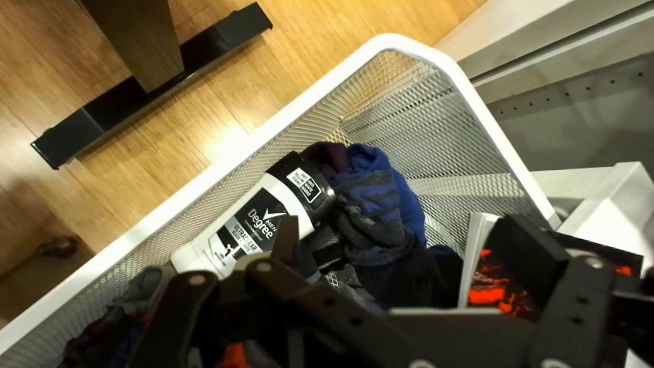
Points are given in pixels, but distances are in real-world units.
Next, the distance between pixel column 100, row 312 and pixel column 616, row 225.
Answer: That's roughly 39 cm.
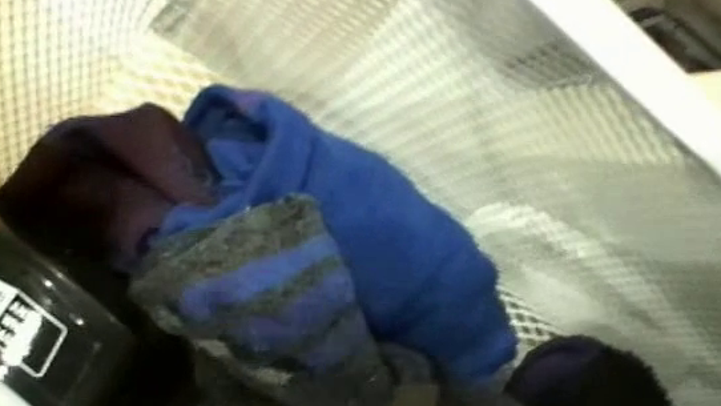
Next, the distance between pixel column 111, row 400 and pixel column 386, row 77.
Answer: That's roughly 11 cm.
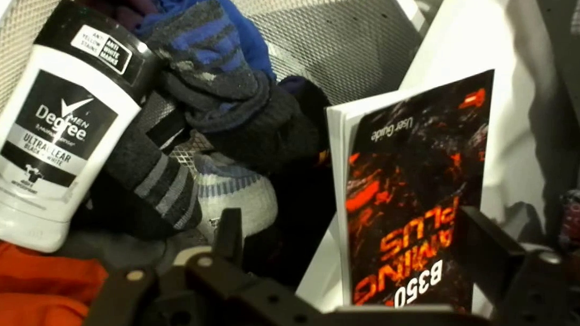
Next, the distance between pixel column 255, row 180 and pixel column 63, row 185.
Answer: That's roughly 15 cm.
